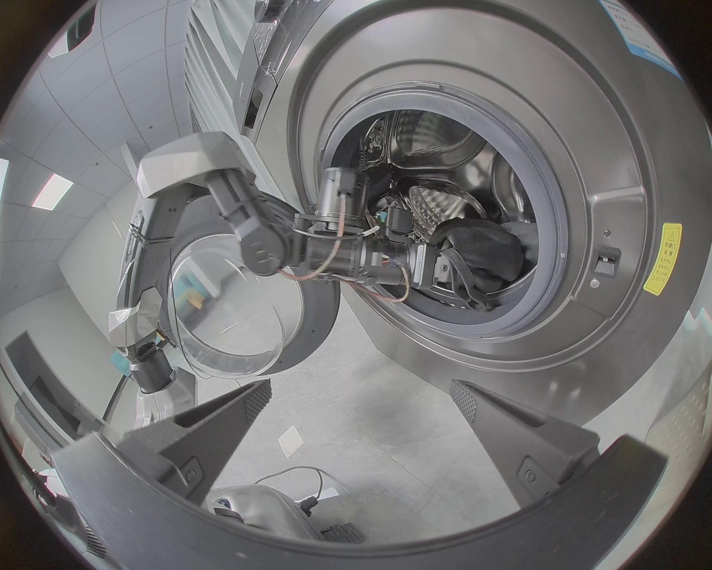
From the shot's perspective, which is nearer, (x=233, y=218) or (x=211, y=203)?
(x=233, y=218)

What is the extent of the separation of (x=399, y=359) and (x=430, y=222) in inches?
16.74

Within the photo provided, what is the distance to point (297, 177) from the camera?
11.67 inches

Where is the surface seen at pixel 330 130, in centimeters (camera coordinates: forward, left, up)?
(17.5, 2.8, 17.0)

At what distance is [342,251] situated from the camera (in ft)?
0.66

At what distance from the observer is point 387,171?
47.1 cm

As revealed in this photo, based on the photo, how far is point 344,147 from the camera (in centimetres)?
19.7

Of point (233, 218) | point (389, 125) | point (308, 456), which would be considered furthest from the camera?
point (308, 456)

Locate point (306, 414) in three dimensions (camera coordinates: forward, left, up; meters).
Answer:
(0.604, 0.182, -0.471)

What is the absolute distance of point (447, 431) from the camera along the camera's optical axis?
38.6 centimetres

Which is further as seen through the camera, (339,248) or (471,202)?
(471,202)

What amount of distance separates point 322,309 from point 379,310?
12.7cm

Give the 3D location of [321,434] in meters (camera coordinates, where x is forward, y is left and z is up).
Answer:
(0.520, 0.112, -0.485)

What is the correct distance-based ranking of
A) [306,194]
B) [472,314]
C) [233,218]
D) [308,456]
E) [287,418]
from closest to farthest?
1. [233,218]
2. [472,314]
3. [306,194]
4. [308,456]
5. [287,418]

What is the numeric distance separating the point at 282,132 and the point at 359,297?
355 millimetres

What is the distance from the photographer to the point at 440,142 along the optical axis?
0.34 meters

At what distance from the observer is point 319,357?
2.695 feet

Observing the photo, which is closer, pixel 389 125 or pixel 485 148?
pixel 485 148

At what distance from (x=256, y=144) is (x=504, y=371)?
1.906 ft

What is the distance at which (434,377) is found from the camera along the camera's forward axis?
0.45 m

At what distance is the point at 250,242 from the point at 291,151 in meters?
0.18

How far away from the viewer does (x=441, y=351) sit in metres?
0.33

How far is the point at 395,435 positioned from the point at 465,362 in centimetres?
32.8
